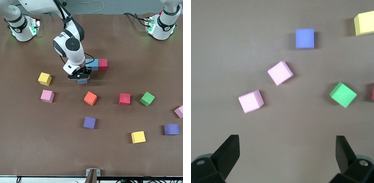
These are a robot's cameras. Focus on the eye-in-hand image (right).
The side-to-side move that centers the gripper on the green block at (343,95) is 0.164 m right.
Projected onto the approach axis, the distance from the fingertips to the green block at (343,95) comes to 0.393 m.
